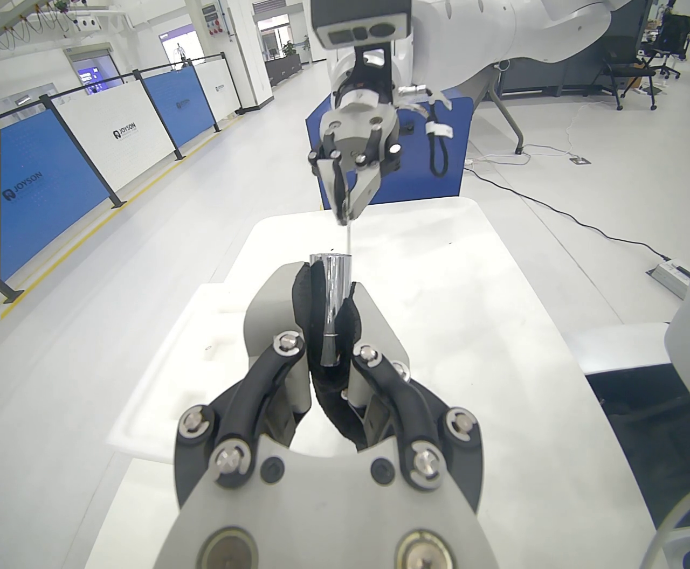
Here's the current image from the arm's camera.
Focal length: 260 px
Q1. Estimate the real-world distance between the point at (474, 476) and the lock at (332, 279). Use a full sentence.
A1. The distance of the point at (474, 476) from the lock at (332, 279) is about 0.079 meters.

Q2. dist the point at (170, 42) to the point at (166, 428)? Use a full sentence.
A2. The point at (166, 428) lies at a distance from the point at (170, 42) of about 6.748 meters.

Q3. Report the depth value at the point at (474, 476). Use a full sentence.
A3. The point at (474, 476) appears at a camera distance of 0.060 meters.

Q4. Tell me the distance between the camera and the lock at (332, 279). Use a full sentence.
A4. The photo places the lock at (332, 279) at a depth of 0.111 meters.

Q5. Need to know how much deeper the point at (81, 156) is than the point at (166, 428). Use a full sentence.
A5. How much farther the point at (81, 156) is than the point at (166, 428) from the camera: 2.101 meters.

Q6. What depth does the camera see the point at (122, 273) at? Use a full sentence.
A6. The point at (122, 273) has a depth from the camera of 1.818 meters.

Q7. Compute the norm of the vector from the point at (444, 314) to the point at (81, 156). Use a full sentence.
A7. The 3D distance between the point at (444, 314) and the point at (81, 156) comes to 3.655 meters.

Q8. please estimate depth for the point at (402, 359)
Use a full sentence.
A8. The point at (402, 359) appears at a camera distance of 0.089 meters.

